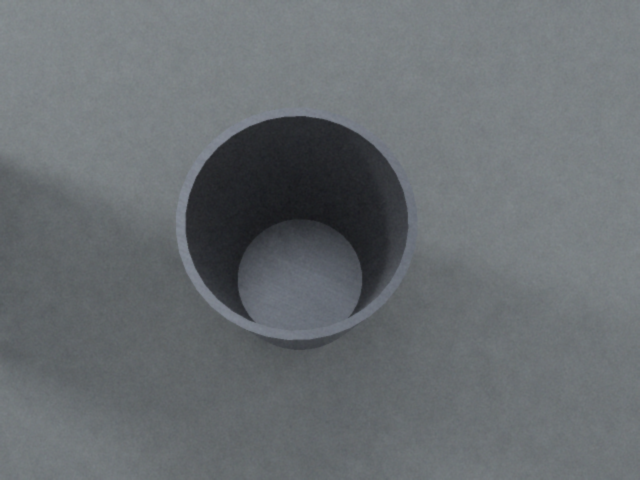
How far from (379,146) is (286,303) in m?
0.094

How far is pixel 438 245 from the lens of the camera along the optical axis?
460mm

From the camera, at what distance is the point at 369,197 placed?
0.411 meters

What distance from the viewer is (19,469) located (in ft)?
1.433

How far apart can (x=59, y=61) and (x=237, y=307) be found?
13.7 cm

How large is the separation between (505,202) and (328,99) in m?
0.083

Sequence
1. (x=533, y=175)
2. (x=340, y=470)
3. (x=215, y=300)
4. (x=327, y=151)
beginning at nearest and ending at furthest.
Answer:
(x=215, y=300), (x=327, y=151), (x=340, y=470), (x=533, y=175)

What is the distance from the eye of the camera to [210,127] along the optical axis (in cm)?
47.3

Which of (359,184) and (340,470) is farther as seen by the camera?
(340,470)

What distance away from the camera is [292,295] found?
451 millimetres

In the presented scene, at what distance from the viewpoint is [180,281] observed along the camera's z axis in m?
0.456

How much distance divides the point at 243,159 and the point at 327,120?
0.114ft

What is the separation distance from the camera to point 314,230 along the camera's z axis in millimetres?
457

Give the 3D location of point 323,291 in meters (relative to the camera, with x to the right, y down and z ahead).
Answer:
(0.001, 0.020, 0.451)

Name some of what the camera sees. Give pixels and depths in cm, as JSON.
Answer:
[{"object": "cup", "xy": [296, 225], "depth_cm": 45.8}]

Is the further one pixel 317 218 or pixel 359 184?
pixel 317 218

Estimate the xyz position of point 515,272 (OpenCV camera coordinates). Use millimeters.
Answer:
(77, 13, 457)

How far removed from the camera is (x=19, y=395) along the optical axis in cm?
44.4
